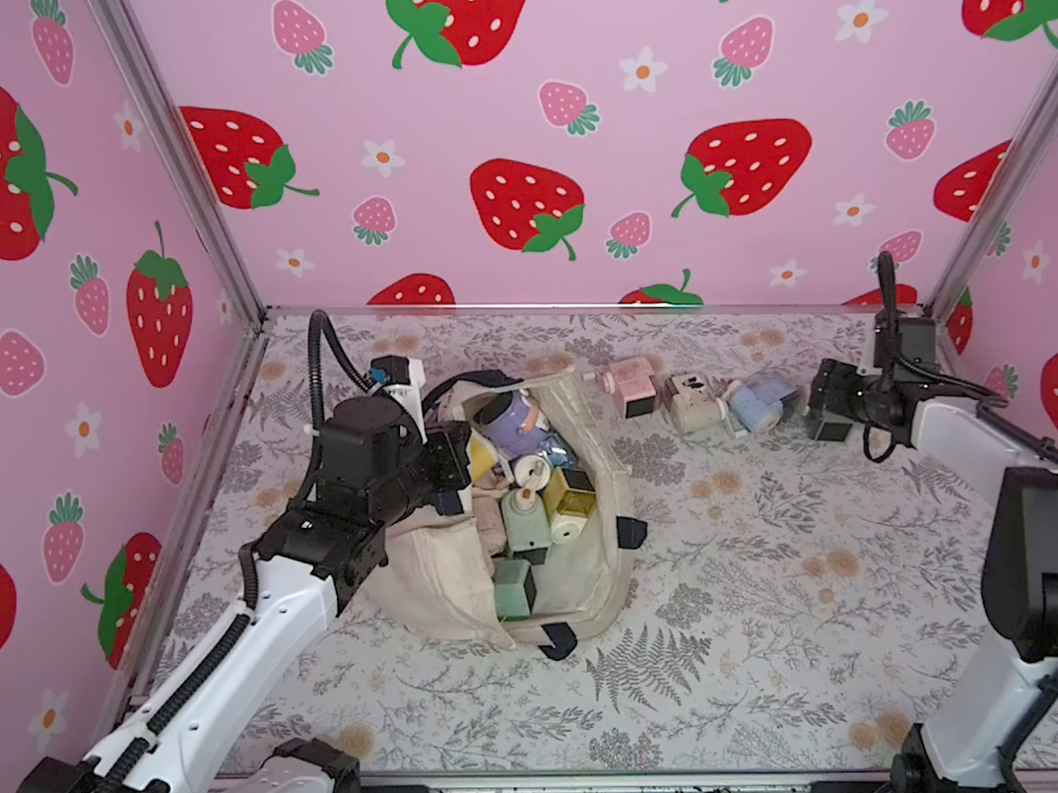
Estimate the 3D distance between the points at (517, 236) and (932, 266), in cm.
70.2
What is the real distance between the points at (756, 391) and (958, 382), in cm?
33.4
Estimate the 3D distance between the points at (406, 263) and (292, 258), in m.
0.19
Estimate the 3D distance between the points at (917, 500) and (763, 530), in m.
0.23
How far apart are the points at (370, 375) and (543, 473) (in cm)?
32.2
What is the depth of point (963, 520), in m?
0.99
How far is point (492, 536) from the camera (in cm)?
87.8
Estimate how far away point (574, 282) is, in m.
1.23
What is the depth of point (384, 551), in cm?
61.9
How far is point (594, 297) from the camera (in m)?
1.26
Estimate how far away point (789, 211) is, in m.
1.12
